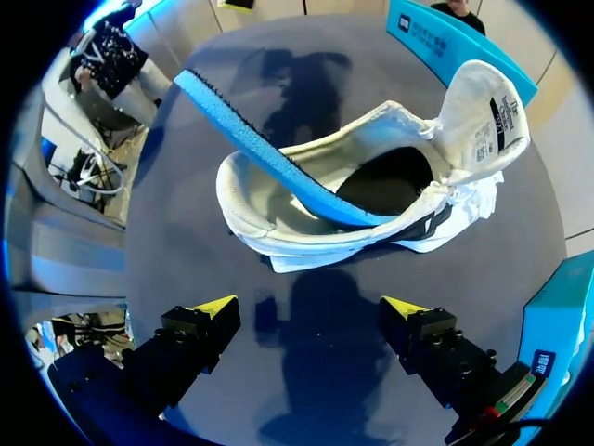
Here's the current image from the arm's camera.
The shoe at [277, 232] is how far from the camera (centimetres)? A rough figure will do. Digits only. 11
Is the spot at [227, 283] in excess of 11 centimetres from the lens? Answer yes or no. Yes.
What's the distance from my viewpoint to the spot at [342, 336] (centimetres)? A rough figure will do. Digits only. 17
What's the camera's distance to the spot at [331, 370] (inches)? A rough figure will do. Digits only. 7
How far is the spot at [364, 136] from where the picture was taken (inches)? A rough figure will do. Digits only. 5
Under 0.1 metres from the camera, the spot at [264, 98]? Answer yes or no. No.
